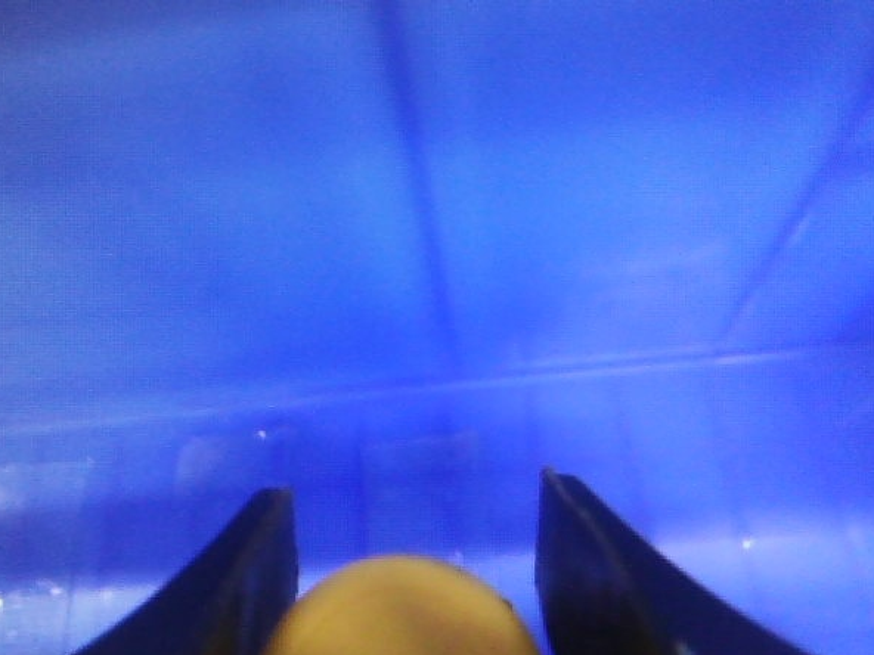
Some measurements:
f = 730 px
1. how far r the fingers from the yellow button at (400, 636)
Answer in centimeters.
2.4 cm.
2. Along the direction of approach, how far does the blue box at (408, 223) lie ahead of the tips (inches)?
Around 1.3 in to go.
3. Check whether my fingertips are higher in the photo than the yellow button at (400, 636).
Yes.
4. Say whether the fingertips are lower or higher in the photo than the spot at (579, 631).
In the photo, the fingertips appear higher than the spot at (579, 631).
